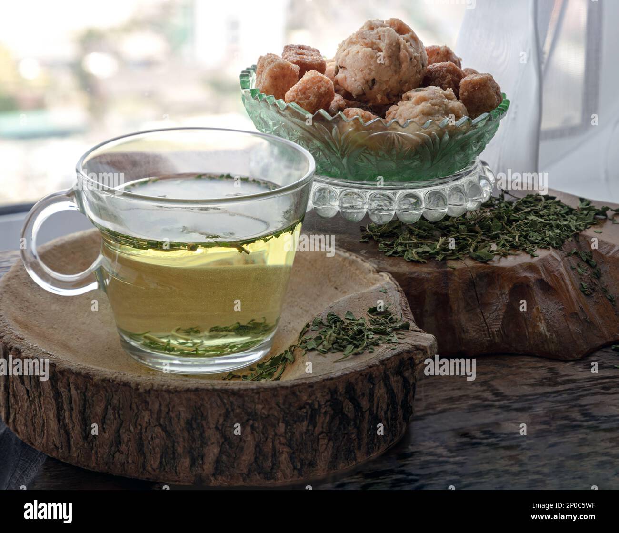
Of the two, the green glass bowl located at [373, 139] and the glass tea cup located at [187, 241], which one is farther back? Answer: The green glass bowl
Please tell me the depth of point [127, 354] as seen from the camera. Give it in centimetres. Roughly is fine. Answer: Approx. 49 cm
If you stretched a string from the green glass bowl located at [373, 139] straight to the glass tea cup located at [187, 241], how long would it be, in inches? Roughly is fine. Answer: Approx. 5 in
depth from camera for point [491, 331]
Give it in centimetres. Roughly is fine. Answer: Approx. 54 cm
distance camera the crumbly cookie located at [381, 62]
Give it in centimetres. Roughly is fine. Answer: Approx. 56 cm
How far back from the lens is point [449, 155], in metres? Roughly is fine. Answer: Approx. 0.56 m
